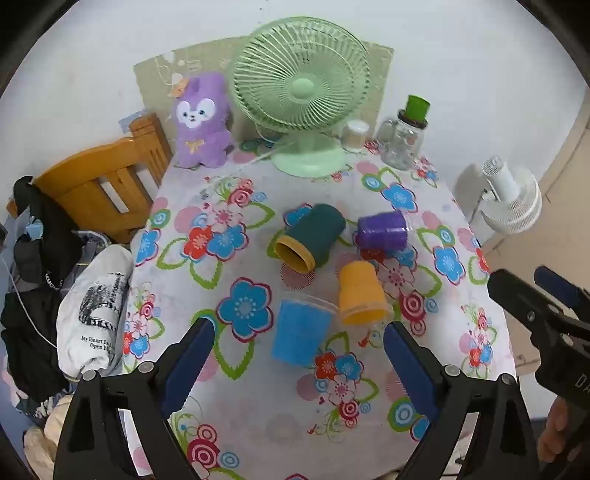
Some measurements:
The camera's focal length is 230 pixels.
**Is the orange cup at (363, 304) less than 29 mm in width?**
no

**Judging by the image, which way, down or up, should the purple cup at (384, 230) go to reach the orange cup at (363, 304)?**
down

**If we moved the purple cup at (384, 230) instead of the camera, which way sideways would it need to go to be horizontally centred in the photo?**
left

